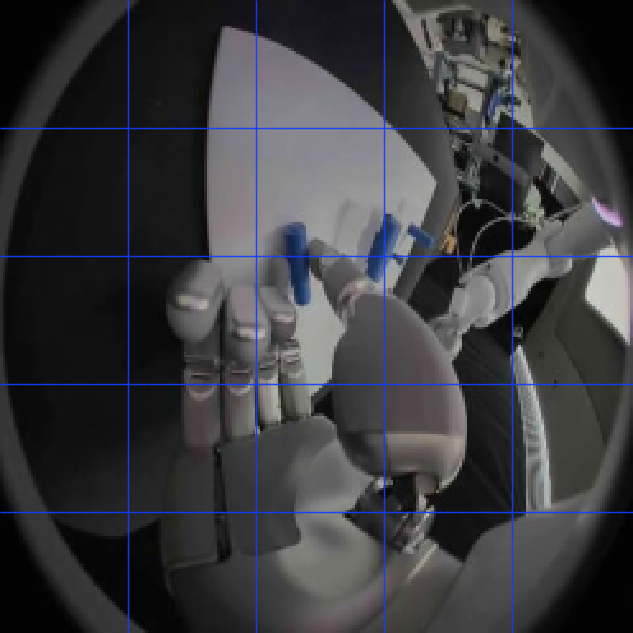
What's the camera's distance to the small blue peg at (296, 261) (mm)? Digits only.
128
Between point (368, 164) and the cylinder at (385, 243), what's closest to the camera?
point (368, 164)
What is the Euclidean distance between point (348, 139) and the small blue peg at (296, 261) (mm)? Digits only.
85
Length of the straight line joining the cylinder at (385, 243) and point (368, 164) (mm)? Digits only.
65
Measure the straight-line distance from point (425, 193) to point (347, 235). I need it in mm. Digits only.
217
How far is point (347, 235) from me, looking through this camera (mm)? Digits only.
162
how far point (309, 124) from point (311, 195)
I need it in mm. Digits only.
39
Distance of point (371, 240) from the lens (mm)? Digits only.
198
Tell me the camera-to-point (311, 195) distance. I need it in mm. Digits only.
112
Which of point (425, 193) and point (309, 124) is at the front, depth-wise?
point (309, 124)
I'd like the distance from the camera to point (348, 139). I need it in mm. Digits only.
104
